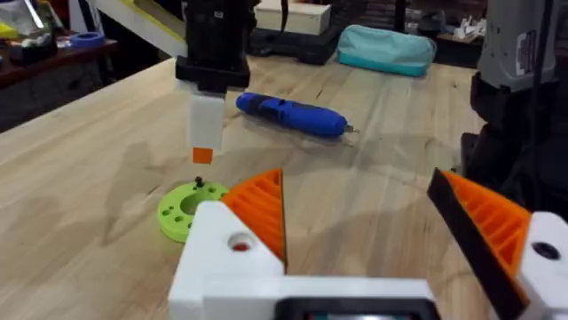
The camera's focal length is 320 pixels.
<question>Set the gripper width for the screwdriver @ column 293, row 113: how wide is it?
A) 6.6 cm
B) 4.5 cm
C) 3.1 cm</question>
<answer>B</answer>
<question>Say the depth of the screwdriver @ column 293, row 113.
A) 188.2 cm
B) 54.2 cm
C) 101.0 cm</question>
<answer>B</answer>
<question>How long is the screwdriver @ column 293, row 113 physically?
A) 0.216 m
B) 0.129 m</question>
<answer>A</answer>
